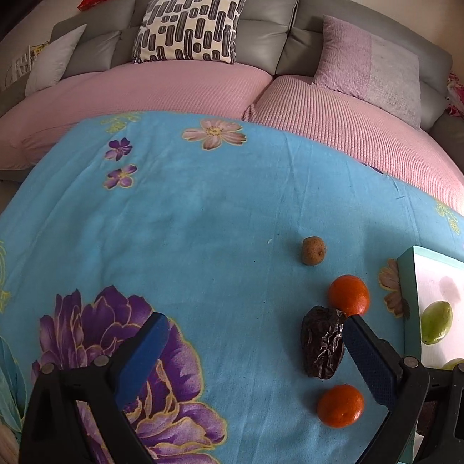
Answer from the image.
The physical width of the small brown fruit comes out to 0.9 inches.
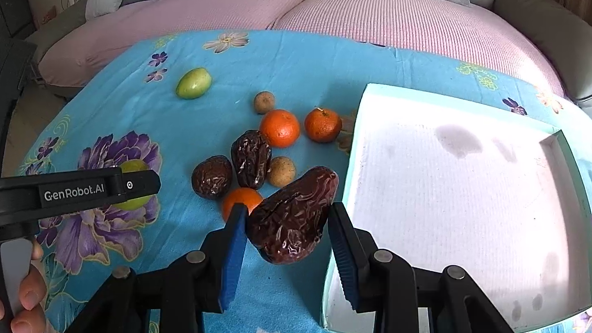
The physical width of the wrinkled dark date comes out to 1.3 inches.
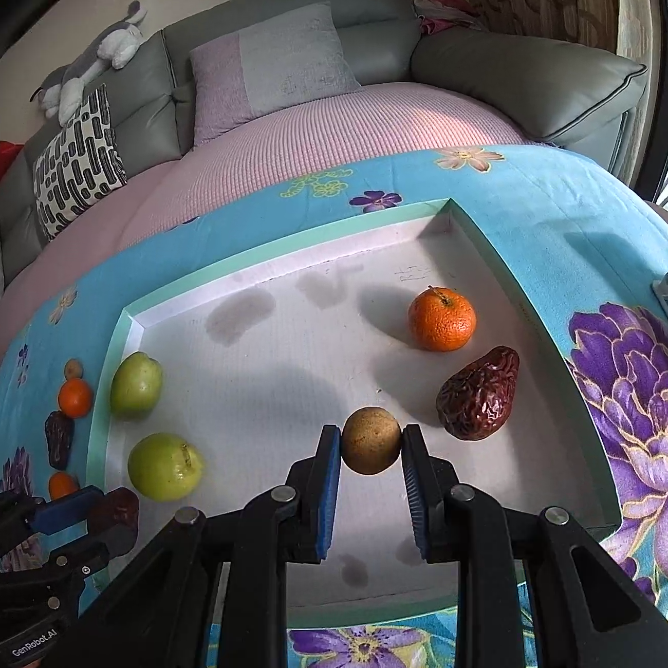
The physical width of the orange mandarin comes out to 1.4 inches.
